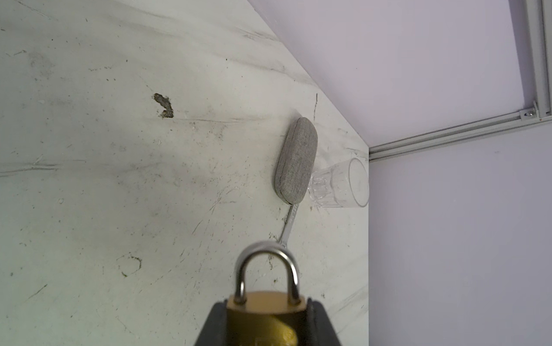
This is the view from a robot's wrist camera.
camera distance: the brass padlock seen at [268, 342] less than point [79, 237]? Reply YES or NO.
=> YES.
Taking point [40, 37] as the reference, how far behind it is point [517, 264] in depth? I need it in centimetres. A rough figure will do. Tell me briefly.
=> Around 35 centimeters, I think.
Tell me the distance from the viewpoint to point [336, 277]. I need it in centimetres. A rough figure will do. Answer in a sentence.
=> The depth is 59 centimeters.
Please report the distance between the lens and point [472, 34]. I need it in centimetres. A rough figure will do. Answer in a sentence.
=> That's 53 centimeters.
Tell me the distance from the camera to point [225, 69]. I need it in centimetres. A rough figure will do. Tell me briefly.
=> Maybe 44 centimeters.
